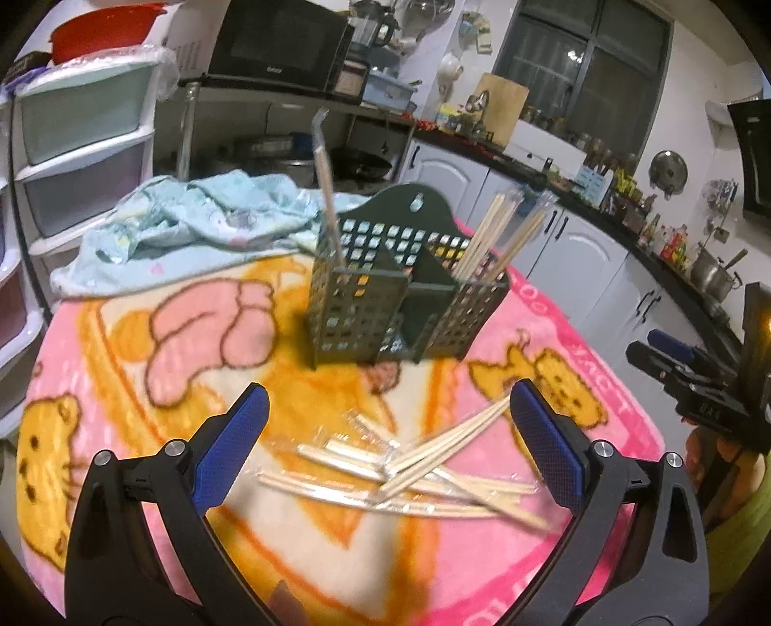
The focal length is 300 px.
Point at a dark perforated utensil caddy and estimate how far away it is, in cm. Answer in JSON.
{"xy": [394, 303], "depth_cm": 24.1}
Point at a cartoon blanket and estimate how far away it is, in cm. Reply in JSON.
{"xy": [153, 392], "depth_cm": 18.2}
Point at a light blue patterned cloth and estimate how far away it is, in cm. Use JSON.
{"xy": [169, 231], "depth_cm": 29.2}
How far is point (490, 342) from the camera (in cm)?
36.2
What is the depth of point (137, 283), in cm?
25.1
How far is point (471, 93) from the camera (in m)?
1.510
